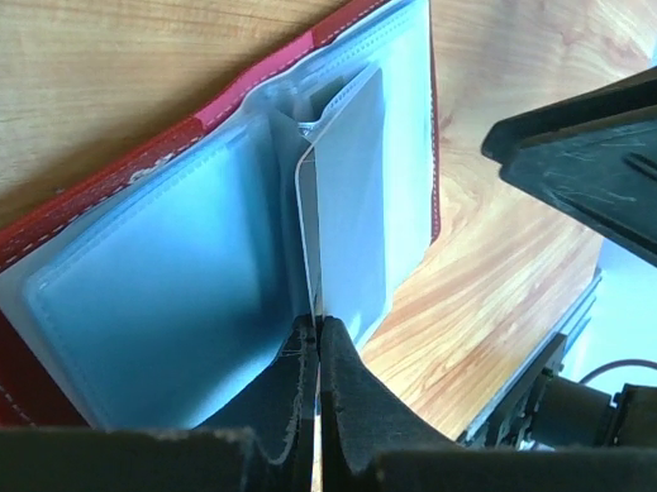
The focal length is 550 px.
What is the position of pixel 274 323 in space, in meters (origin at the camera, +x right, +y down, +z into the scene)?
(-0.013, 0.019, 0.134)

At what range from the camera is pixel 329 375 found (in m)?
0.100

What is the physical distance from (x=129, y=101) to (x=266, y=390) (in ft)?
0.194

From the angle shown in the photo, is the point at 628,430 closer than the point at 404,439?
No

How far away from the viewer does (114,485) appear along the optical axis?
1.19 inches

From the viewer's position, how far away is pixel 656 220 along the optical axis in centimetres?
17.6

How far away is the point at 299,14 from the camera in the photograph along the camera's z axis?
0.441 ft

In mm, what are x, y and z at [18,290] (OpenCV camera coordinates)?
(-47, 7, 81)

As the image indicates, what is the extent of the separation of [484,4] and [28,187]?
19.0 centimetres

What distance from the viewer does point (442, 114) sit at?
0.213 meters

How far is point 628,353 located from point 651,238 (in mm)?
642

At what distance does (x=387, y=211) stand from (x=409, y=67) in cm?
4.3

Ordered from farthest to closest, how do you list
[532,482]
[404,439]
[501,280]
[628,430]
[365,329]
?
1. [628,430]
2. [501,280]
3. [365,329]
4. [404,439]
5. [532,482]

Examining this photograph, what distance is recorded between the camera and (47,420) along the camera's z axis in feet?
0.302

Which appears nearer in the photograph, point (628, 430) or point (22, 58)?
point (22, 58)

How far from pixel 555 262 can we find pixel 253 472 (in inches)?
18.64

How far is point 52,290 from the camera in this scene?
8.3cm

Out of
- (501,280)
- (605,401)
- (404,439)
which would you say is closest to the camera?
(404,439)

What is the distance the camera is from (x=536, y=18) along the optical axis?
0.271 m

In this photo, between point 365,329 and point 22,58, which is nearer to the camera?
point 22,58

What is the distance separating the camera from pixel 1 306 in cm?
8.2

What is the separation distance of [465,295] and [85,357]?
0.765ft

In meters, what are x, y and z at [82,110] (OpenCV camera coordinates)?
(-0.043, -0.024, 0.096)
